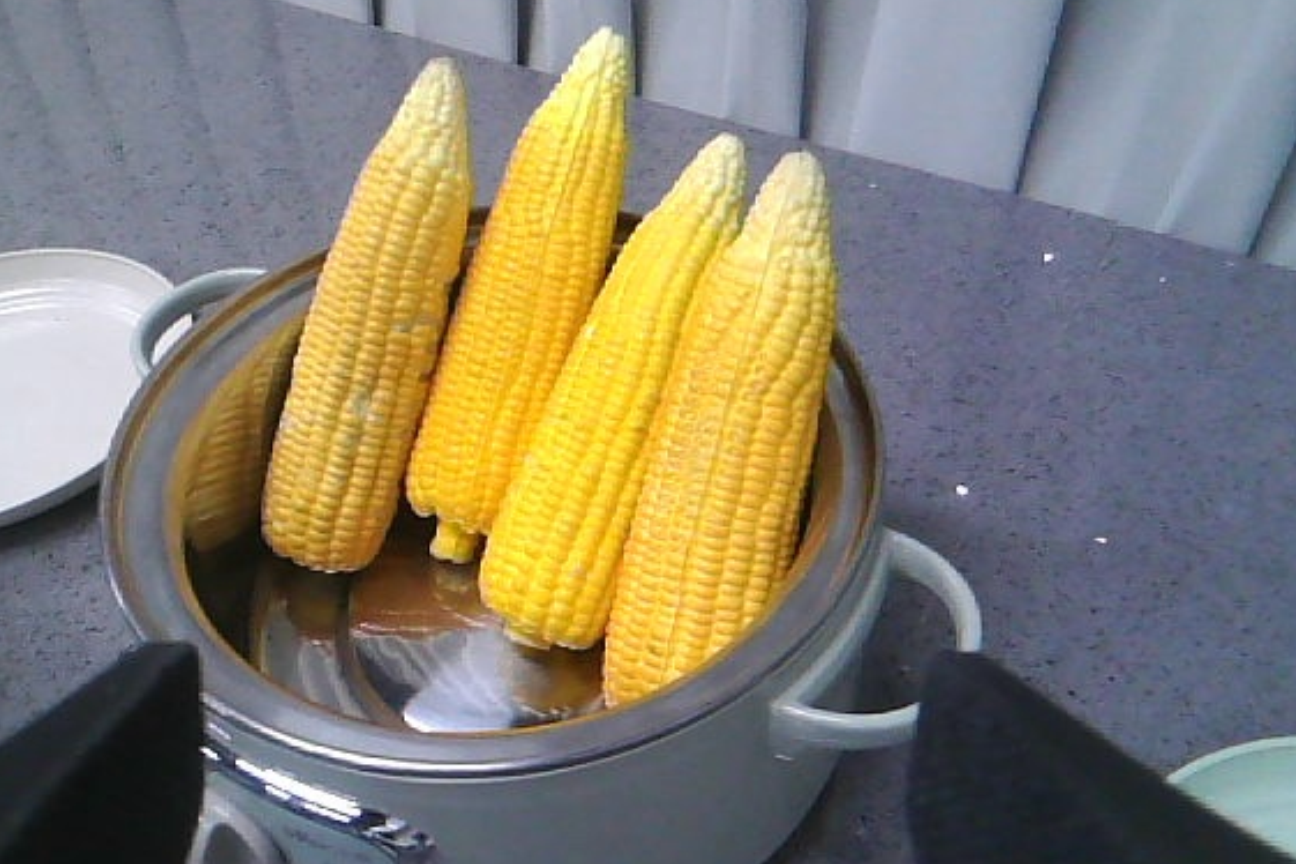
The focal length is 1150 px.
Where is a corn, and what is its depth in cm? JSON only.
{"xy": [380, 306], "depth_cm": 38.5}
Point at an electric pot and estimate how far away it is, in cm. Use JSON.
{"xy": [433, 793], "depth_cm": 28.1}
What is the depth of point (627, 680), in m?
0.35
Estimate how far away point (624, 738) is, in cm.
28.1
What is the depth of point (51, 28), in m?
0.89
